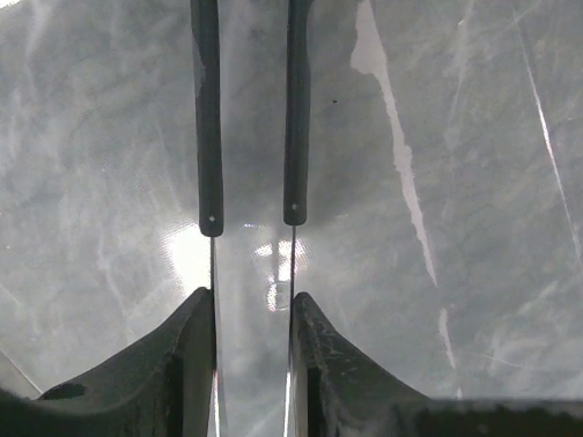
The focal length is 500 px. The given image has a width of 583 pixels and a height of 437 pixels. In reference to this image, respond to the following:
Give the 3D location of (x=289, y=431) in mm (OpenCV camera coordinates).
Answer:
(-1, 91, 210)

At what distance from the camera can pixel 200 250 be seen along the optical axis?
172 millimetres

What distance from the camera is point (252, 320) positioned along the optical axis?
0.18m

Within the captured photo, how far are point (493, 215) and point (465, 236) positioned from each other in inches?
0.46

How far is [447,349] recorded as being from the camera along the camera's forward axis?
7.79 inches

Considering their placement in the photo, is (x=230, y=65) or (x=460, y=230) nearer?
(x=230, y=65)

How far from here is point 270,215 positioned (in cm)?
16.9

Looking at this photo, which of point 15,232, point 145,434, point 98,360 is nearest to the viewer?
point 145,434

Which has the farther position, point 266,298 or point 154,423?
point 266,298

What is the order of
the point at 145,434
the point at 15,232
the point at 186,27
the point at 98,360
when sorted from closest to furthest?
the point at 145,434 → the point at 186,27 → the point at 15,232 → the point at 98,360

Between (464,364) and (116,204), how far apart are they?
148 millimetres

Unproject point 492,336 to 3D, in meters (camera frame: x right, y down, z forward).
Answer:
(0.079, 0.047, 0.197)

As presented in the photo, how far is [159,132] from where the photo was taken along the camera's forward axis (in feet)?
0.51

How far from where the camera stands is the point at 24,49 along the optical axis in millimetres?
142

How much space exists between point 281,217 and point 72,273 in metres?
0.08

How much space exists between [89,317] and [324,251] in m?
0.09

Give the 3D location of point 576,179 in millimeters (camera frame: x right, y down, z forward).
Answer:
(97, -13, 173)

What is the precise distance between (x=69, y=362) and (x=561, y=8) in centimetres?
20.5

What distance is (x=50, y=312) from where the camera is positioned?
177 millimetres

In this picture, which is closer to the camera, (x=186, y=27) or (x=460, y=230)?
(x=186, y=27)

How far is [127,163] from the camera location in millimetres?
158

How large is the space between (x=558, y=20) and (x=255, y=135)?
9.6 centimetres

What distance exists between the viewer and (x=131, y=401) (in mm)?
67
